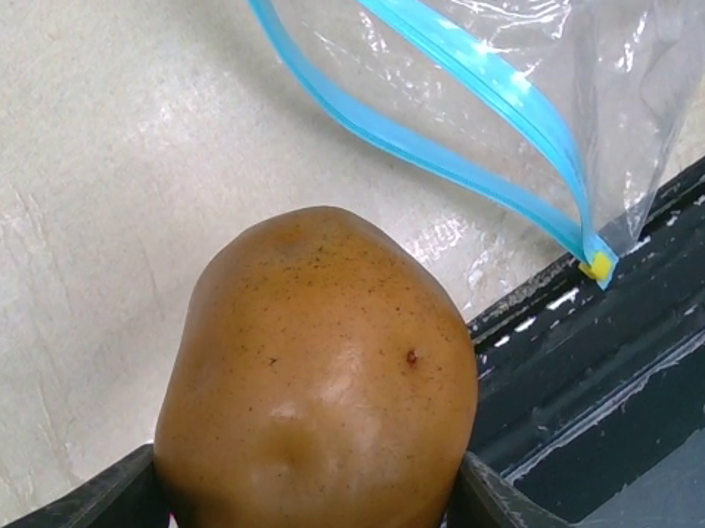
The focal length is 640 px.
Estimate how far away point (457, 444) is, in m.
0.129
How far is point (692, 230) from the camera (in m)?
0.315
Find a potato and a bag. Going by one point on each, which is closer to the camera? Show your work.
Potato: at (313, 431), depth ≈ 11.4 cm
Bag: at (583, 77), depth ≈ 28.3 cm
Compare the depths: 11.4 < 28.3
Answer: potato
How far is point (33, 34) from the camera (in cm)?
22.1
